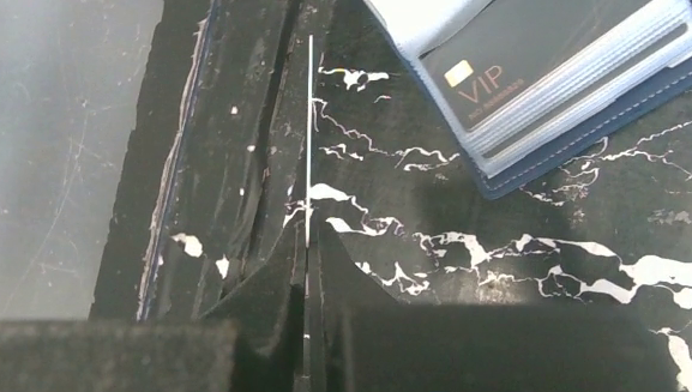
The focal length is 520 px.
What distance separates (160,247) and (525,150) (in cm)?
24.2

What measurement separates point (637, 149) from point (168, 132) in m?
0.276

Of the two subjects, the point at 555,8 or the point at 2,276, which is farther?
the point at 2,276

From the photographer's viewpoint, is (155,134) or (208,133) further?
(155,134)

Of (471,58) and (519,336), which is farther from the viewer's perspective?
(471,58)

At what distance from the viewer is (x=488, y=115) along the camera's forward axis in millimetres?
214

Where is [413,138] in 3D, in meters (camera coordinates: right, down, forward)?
(0.033, -0.028, 0.257)

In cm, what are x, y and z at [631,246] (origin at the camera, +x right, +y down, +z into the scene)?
(10.9, 1.9, 20.6)

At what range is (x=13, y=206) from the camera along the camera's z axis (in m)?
0.448

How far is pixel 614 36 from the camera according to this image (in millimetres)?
192

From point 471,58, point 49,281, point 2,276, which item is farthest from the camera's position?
point 2,276

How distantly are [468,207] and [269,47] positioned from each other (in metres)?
0.161

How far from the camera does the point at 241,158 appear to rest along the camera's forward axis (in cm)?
31.8

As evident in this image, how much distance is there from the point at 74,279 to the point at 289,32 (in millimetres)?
250

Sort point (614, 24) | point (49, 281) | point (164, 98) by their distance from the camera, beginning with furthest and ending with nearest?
point (49, 281), point (164, 98), point (614, 24)

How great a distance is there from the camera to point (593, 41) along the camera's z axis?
19.5 cm

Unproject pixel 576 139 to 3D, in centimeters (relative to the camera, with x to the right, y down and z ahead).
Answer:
(9.3, -2.3, 21.4)

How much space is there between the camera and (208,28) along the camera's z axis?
1.118 ft

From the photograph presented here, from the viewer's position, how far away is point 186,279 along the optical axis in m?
0.330

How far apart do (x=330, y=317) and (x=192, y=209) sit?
0.906 ft

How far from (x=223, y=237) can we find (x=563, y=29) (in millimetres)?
217

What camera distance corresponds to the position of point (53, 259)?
1.334 ft

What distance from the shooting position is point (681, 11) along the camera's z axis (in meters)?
0.183
